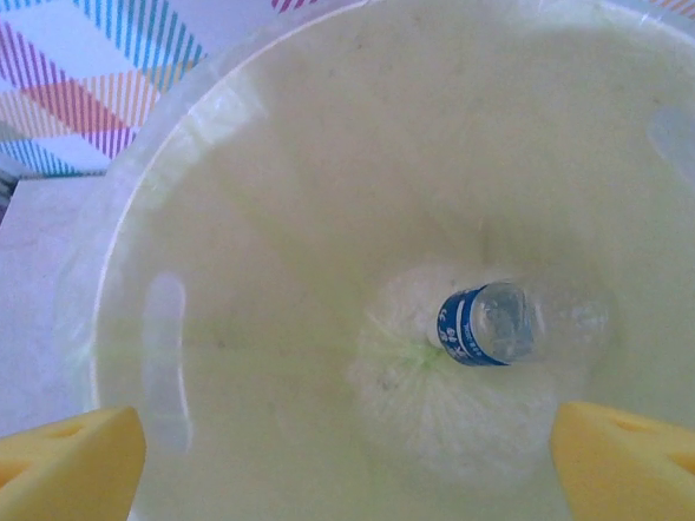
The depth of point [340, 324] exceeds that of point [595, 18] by 0.242 m.
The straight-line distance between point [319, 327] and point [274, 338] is 0.071 m.
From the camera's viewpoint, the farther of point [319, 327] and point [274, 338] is point [319, 327].
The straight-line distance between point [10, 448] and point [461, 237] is 0.370 m.
